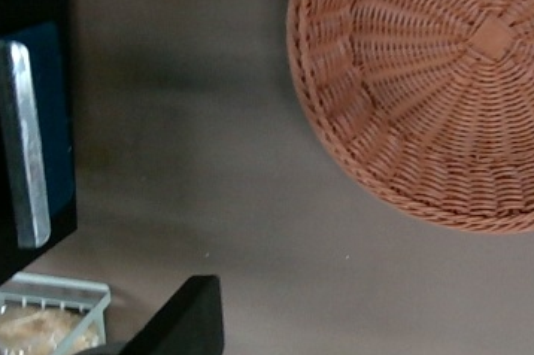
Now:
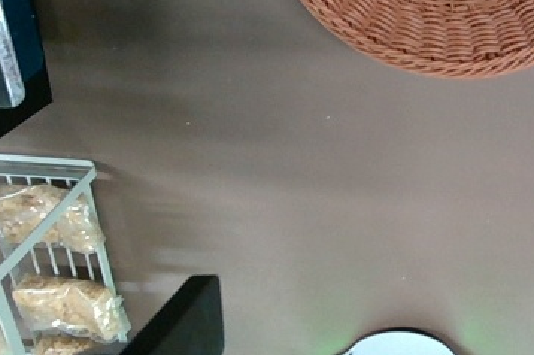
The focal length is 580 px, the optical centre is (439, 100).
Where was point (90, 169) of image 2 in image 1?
[105, 294]
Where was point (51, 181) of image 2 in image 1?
[65, 306]
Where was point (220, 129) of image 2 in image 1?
[237, 262]
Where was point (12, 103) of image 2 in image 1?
[36, 242]
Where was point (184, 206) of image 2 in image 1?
hidden
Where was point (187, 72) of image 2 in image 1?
[210, 205]
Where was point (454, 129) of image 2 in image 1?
[474, 275]
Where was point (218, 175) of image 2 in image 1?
[232, 308]
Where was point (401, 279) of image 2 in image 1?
out of view
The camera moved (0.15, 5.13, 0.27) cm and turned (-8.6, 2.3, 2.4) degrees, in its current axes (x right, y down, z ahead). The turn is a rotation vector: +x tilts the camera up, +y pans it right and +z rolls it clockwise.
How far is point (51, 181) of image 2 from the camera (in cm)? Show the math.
Match in image 1: (65, 306)
Lens distortion: small
Corrected for the turn = (65, 306) rotated by (8.6, -2.3, -2.4) degrees = (55, 232)
Disparity in y = 232 - 181 = 51 px
Pixels from centre = 232 - 100 = 132 px
Depth = (focal length * move down - pixels from centre * move ahead) / disparity = (580 * 5.13 - 132 * 0.27) / 51 = (2975.4 - 35.64) / 51 = 2939.76 / 51 = 57.6 cm
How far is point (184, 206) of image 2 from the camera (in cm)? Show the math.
Match in image 1: hidden, so can't triangulate
Depth by eye: about 60.0 cm
